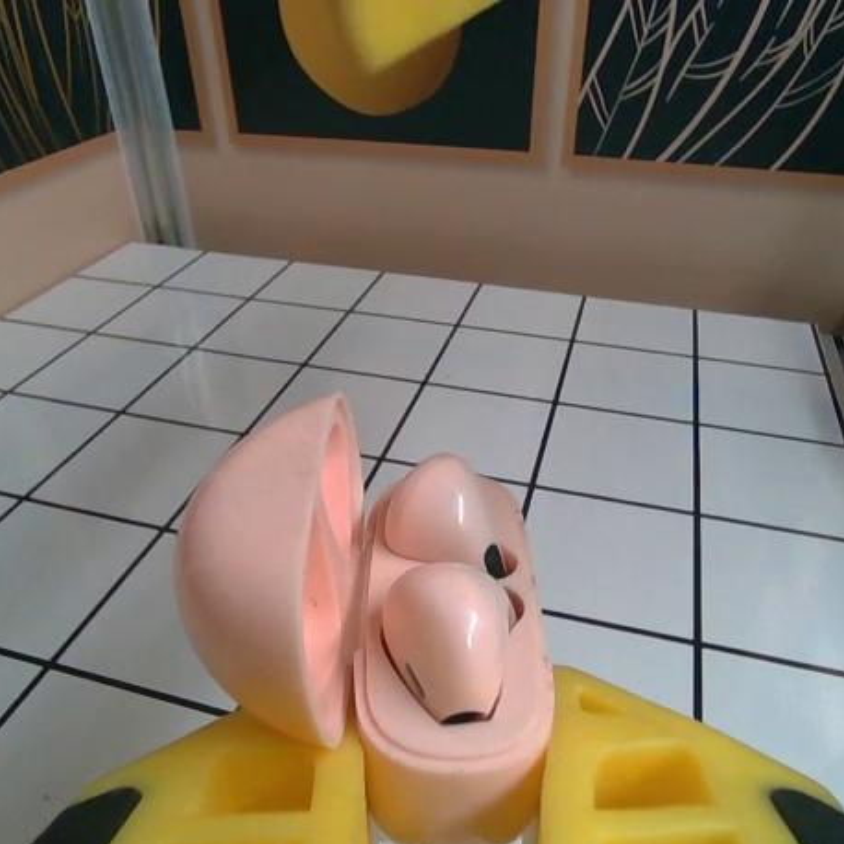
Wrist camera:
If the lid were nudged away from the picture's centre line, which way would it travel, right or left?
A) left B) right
A

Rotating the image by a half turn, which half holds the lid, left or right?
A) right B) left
A

